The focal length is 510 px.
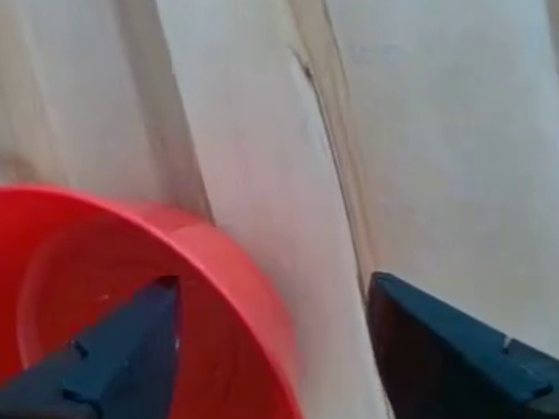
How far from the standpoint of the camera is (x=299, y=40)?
0.127 meters

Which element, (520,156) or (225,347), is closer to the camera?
(520,156)

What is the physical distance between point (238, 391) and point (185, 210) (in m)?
0.055

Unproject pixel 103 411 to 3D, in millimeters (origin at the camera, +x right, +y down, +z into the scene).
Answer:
(-20, 23, 57)

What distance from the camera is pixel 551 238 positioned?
0.403 feet

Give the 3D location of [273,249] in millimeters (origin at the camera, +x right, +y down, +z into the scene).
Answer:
(-2, 11, 141)

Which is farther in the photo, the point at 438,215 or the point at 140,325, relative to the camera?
the point at 438,215

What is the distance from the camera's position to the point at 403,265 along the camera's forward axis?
0.435 feet

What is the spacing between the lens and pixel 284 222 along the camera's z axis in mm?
139

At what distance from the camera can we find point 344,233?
0.443 ft

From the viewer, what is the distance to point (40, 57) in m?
0.147

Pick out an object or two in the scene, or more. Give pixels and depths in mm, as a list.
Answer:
- red bowl (49, 325): 152 mm

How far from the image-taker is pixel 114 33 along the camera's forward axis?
13.9 cm

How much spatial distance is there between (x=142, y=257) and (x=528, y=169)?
10.1cm

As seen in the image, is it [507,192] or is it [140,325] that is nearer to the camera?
[140,325]

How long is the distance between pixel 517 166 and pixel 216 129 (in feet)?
0.242

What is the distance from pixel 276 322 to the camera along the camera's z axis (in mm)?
124

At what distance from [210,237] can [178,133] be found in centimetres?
3.2
